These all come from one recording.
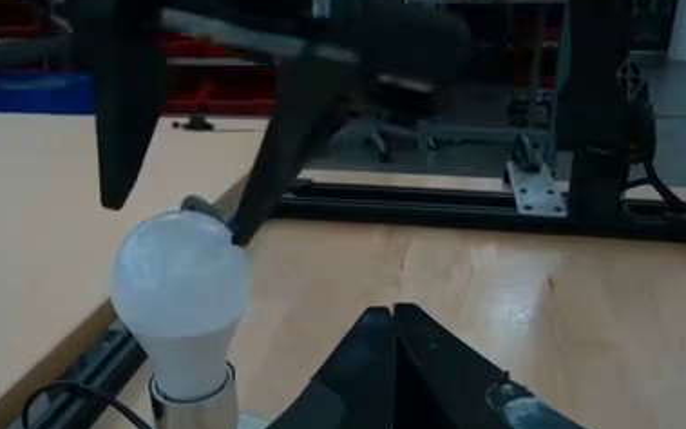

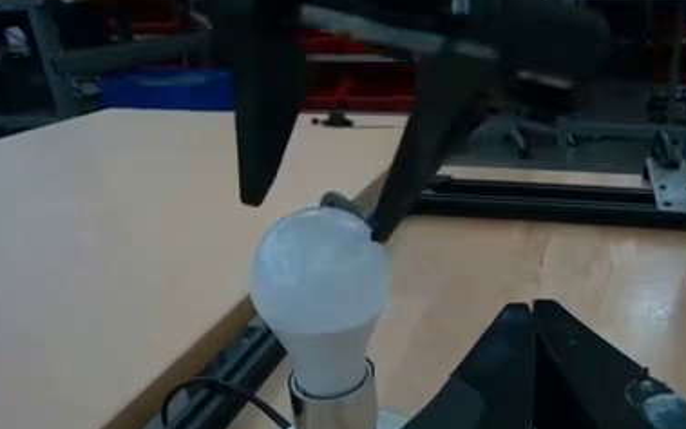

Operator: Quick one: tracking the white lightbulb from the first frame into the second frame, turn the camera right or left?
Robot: right
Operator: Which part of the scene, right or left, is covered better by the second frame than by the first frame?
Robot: left
